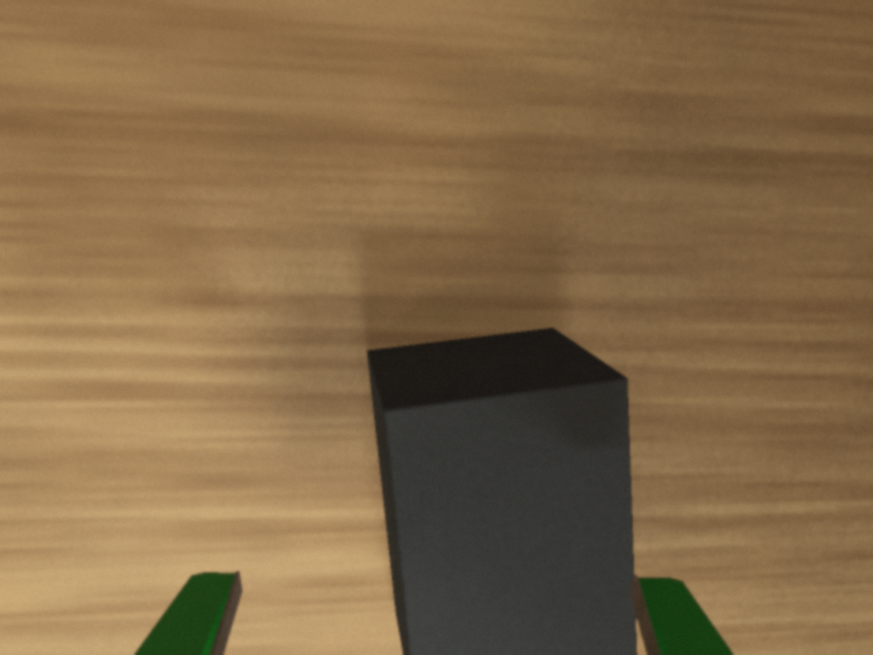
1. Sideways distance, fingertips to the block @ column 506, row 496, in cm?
1.3 cm to the right.
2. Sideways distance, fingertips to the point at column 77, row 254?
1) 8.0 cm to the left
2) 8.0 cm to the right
1
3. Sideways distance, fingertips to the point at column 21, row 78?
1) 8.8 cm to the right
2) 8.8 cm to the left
2
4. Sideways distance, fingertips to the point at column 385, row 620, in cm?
1.3 cm to the left.
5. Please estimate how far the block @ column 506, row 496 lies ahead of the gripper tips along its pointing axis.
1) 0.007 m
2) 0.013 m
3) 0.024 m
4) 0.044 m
3
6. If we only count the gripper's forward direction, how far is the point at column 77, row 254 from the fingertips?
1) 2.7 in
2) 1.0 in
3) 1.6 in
1
